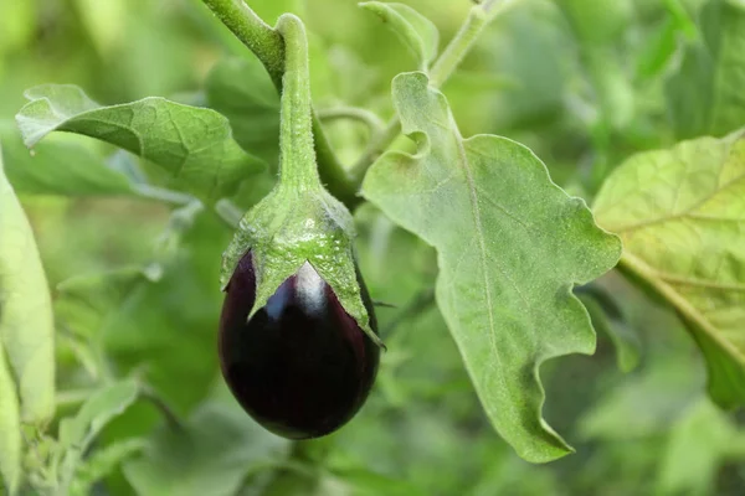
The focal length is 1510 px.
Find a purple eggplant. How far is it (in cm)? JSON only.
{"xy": [294, 354], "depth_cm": 55.5}
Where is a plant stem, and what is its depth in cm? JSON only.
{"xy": [296, 110], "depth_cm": 56.2}
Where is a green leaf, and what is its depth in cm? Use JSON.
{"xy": [493, 256], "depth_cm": 55.2}
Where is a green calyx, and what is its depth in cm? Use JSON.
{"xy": [298, 205], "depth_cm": 56.7}
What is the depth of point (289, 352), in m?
0.56
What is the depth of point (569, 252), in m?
0.55
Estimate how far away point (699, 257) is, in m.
0.67
